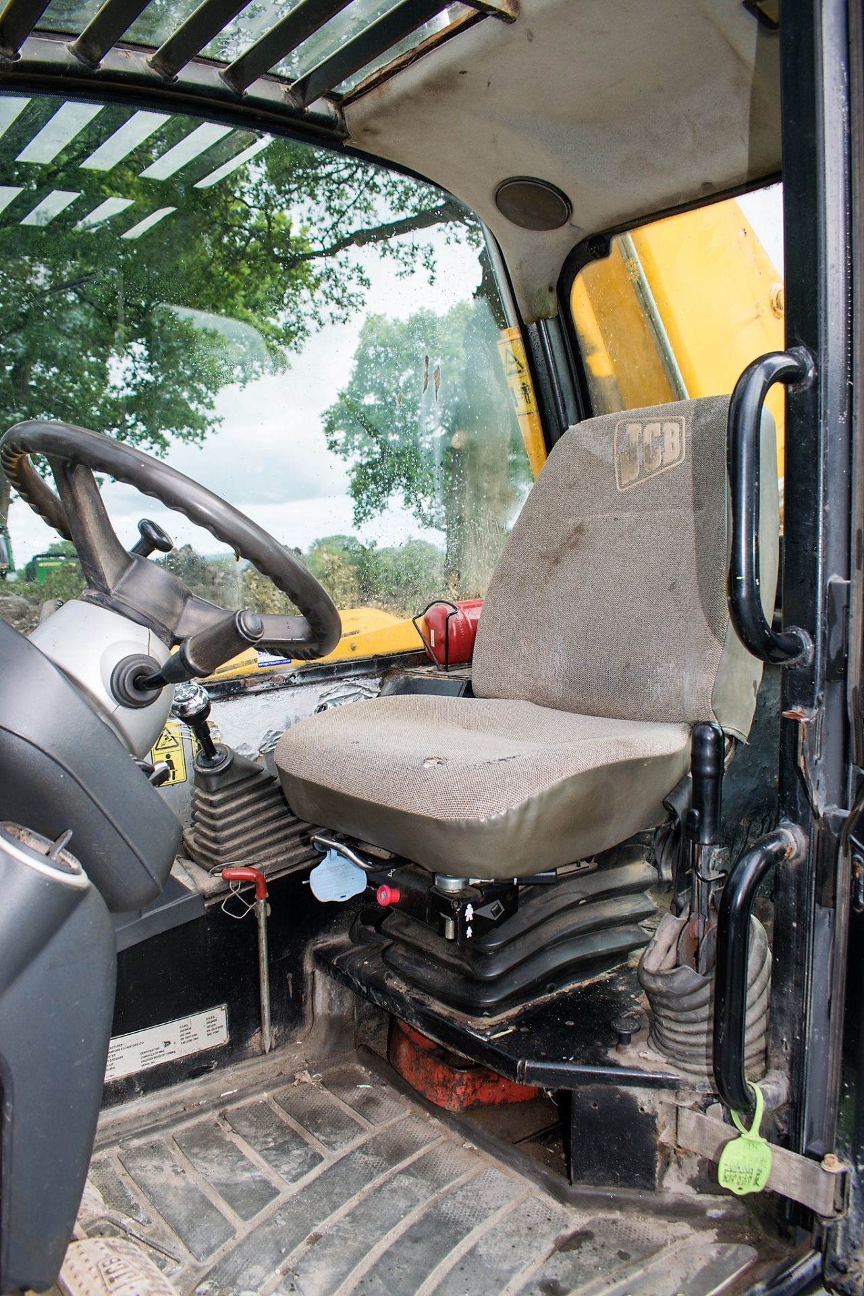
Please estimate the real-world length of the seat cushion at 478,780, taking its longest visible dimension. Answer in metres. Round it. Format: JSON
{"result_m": 0.5}
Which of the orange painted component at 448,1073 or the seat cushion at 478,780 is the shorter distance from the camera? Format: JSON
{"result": "seat cushion"}
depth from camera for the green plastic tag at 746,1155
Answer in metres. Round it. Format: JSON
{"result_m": 1.3}
